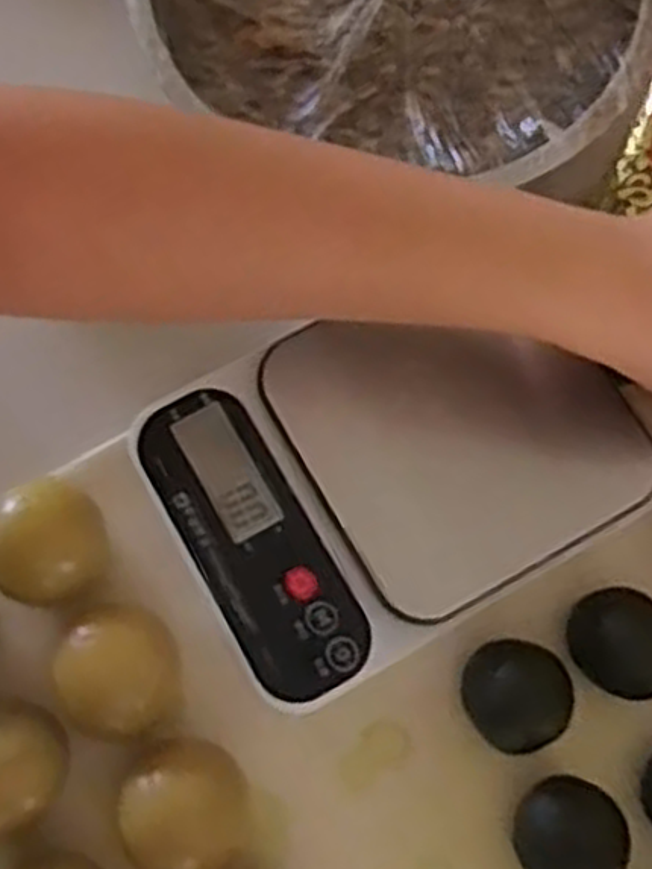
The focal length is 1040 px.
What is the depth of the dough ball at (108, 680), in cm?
39.5
